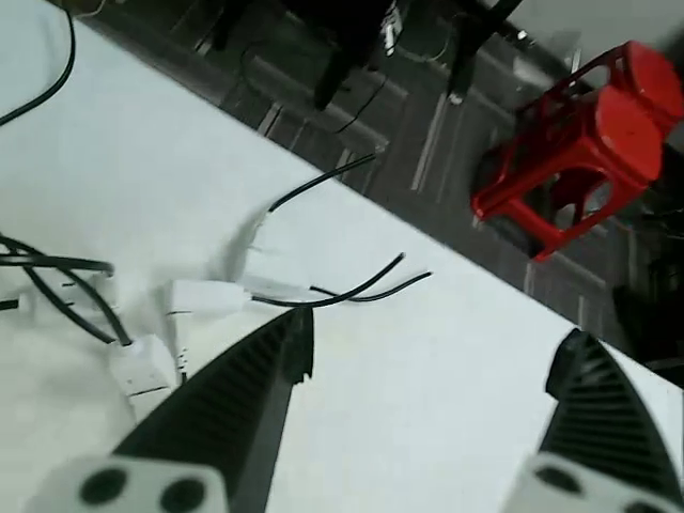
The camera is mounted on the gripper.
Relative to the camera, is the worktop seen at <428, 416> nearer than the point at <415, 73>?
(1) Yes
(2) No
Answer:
(1) Yes
